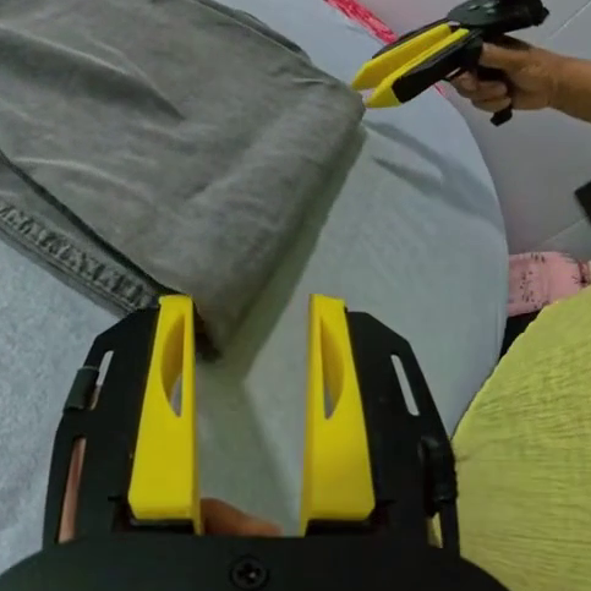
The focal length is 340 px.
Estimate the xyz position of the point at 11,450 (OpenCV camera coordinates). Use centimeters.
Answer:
(-16.6, 9.3, 14.6)

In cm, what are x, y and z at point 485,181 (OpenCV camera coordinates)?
(46.0, -27.0, 74.6)

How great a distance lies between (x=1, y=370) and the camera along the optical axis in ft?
0.525

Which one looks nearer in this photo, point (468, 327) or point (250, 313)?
point (250, 313)

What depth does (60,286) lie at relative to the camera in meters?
0.200

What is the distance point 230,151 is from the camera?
1.038 ft

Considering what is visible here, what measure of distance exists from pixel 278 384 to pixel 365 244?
198 millimetres

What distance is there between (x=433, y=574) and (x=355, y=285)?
0.309 m

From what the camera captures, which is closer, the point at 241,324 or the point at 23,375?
the point at 23,375

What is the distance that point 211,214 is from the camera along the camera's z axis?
0.247 metres

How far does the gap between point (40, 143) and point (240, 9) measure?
529mm

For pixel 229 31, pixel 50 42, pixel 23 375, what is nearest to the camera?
pixel 23 375

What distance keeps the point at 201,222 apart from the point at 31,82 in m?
0.225

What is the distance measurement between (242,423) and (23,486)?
0.501ft

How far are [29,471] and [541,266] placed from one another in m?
1.739

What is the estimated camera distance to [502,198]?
1437 millimetres

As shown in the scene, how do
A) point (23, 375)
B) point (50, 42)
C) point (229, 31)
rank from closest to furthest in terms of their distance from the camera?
point (23, 375)
point (50, 42)
point (229, 31)

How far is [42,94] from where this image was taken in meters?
0.226

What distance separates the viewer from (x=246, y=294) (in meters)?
0.244

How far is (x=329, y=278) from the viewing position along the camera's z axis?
0.332m

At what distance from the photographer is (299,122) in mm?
386

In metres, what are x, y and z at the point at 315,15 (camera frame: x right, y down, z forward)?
(0.069, -0.674, 0.678)

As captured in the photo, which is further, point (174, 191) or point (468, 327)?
point (468, 327)
